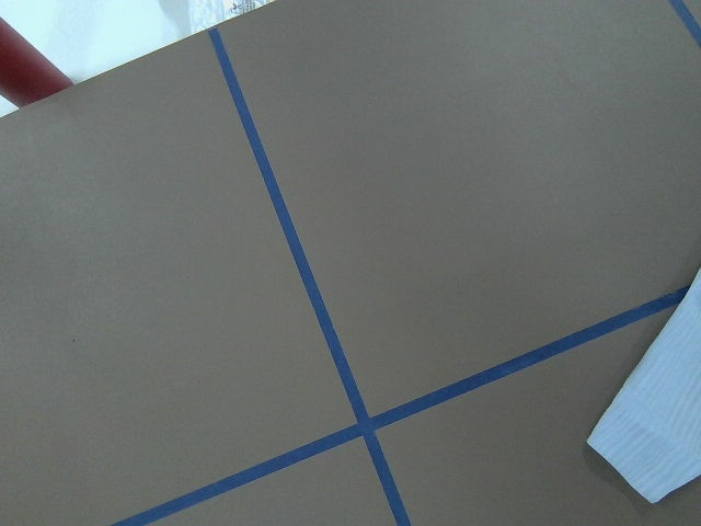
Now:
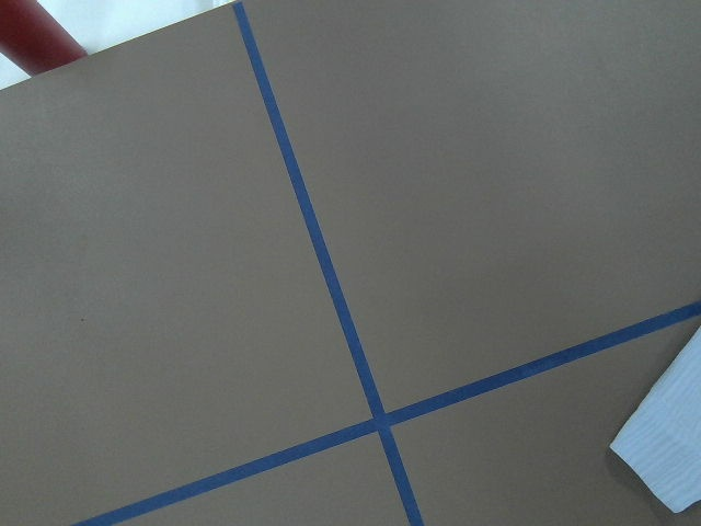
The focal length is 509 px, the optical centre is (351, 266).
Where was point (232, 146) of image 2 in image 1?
[213, 166]
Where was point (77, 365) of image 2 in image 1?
[70, 384]
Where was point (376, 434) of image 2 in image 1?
[361, 439]
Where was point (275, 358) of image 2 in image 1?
[261, 369]
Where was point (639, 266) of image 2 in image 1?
[608, 264]
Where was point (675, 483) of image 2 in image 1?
[651, 474]
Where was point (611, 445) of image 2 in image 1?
[588, 440]
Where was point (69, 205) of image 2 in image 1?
[58, 230]
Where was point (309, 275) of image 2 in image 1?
[291, 287]
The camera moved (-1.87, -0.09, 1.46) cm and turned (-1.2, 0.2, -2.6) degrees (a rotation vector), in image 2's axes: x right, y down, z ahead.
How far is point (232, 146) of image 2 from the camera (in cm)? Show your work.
Same point in image 1: (213, 166)
Lens distortion: small
Without the rotation = (213, 166) rotated by (1.2, -0.2, 2.6) degrees = (215, 149)
Parallax in x = 215 − 232 = -17 px
Pixels from centre = 215 − 351 = -136 px
Depth = (focal length × move right − pixels from centre × move ahead) / parallax = (509 × (-1.87) − (-136) × 1.46) / (-17) = (-951.83 − (-198.56)) / (-17) = -753.27 / (-17) = 44.3 cm
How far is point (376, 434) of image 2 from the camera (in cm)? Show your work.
Same point in image 1: (361, 439)
Lens distortion: small
Without the rotation = (361, 439) rotated by (1.2, -0.2, 2.6) degrees = (352, 427)
Parallax in x = 352 − 376 = -24 px
Pixels from centre = 352 − 351 = 1 px
Depth = (focal length × move right − pixels from centre × move ahead) / parallax = (509 × (-1.87) − 1 × 1.46) / (-24) = (-951.83 − 1.46) / (-24) = -953.29 / (-24) = 39.7 cm
